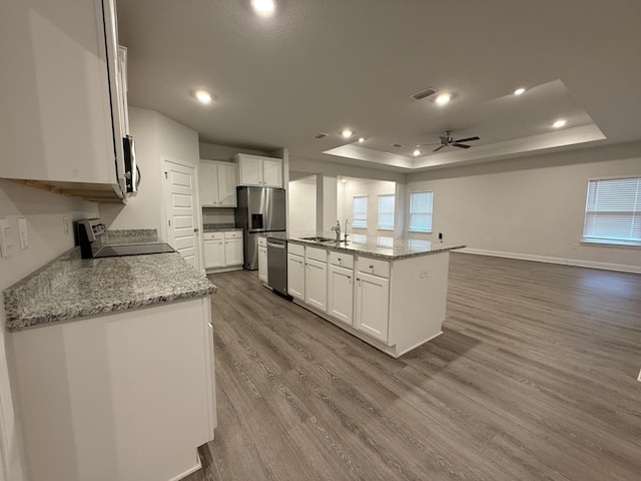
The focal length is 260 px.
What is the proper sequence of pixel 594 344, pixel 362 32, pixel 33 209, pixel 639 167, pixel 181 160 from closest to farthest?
pixel 33 209
pixel 362 32
pixel 594 344
pixel 181 160
pixel 639 167

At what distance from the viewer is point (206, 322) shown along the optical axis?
1.24 m

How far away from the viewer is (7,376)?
2.72 feet

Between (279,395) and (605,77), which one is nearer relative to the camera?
(279,395)

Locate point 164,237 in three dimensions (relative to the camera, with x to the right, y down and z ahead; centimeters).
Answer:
(-230, -4, 388)

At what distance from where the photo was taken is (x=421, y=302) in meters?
2.51

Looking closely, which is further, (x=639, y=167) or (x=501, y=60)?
(x=639, y=167)

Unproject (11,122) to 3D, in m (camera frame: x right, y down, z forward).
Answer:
(-0.98, -0.37, 0.83)

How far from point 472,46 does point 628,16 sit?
956mm

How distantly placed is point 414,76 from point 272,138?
299 cm

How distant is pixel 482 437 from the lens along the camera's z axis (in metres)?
1.50

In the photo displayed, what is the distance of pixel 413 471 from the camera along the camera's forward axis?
4.25ft

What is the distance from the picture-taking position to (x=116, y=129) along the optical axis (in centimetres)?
102

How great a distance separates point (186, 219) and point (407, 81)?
3720 millimetres

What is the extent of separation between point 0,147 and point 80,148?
19 centimetres

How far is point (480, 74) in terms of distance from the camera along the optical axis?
265cm

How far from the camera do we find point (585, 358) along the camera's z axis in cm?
230

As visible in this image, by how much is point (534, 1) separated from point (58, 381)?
3.23 meters

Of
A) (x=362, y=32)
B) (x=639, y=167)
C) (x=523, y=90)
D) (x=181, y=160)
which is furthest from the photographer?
(x=639, y=167)

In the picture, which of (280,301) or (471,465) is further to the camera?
(280,301)

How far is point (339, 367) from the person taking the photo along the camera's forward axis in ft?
7.07

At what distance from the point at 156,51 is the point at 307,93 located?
1.52 meters

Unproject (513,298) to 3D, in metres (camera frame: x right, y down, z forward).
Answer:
(2.82, 0.84, 3.84)
